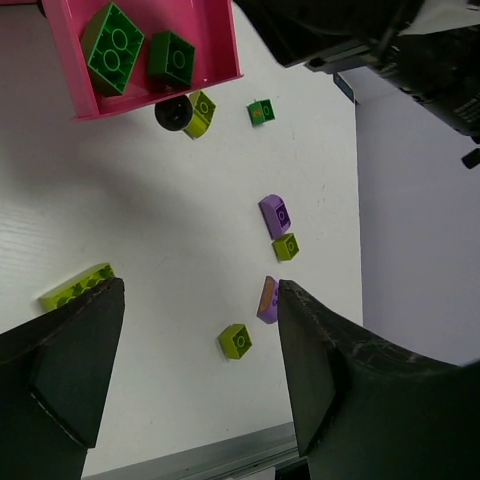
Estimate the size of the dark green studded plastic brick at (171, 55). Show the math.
Actual span ≈ 3.8 cm
Endpoints: (168, 84), (175, 34)
Span in the image = sqrt((175 - 168)^2 + (84 - 34)^2) = 50 px
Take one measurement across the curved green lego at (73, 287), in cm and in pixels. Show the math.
Actual span ≈ 6.6 cm
Endpoints: (42, 305), (110, 267)
Span in the image = sqrt((110 - 42)^2 + (305 - 267)^2) = 78 px
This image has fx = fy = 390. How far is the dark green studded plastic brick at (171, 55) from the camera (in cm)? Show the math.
Distance from the camera = focal length * actual span / span in the image = 390 * 3.8 / 50 = 29.6 cm
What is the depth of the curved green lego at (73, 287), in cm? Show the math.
Distance from the camera = focal length * actual span / span in the image = 390 * 6.6 / 78 = 33.0 cm
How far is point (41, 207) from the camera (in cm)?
34.1
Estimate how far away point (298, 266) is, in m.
0.648
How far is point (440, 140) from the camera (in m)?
0.840
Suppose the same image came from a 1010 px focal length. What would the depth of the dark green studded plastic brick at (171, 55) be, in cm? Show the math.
Distance from the camera = focal length * actual span / span in the image = 1010 * 3.8 / 50 = 76.8 cm
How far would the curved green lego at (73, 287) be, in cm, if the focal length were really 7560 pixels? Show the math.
Distance from the camera = focal length * actual span / span in the image = 7560 * 6.6 / 78 = 639.7 cm
